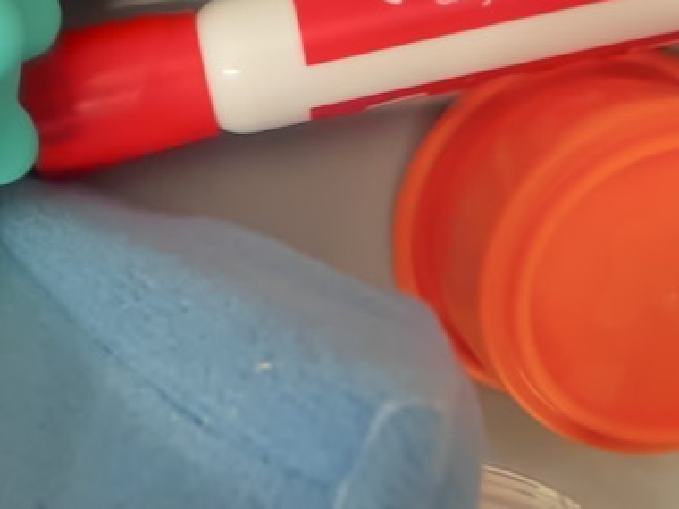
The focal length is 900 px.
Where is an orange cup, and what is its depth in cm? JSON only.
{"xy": [597, 233], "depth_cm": 9.7}
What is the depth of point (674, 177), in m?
0.095
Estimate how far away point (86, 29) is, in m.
0.109
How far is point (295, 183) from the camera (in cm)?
12.6
